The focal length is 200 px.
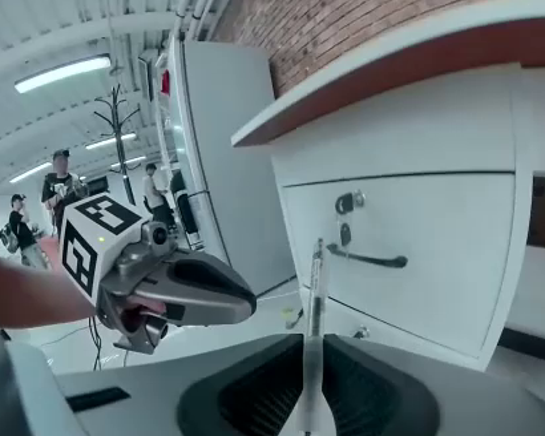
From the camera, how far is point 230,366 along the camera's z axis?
0.066 meters

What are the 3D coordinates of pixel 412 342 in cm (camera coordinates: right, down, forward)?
(17.2, 15.7, 18.4)

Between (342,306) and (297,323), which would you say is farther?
(297,323)

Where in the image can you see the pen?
(315, 299)

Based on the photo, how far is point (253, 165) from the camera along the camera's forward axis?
1182 mm

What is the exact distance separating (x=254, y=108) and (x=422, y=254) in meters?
1.237

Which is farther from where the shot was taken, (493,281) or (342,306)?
(342,306)

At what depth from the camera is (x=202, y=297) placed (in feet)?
0.563

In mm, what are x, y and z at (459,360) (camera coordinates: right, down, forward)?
(202, 160, 130)

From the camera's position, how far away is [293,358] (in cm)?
8.7

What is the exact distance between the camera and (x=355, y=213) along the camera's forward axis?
0.731 ft

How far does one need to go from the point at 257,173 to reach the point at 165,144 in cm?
225.7

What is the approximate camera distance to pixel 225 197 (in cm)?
111.5

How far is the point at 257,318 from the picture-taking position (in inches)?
40.84

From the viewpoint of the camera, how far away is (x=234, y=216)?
114.7 centimetres

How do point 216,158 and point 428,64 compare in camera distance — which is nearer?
point 428,64

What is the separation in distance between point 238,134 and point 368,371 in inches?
12.67

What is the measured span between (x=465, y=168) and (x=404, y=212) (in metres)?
0.071
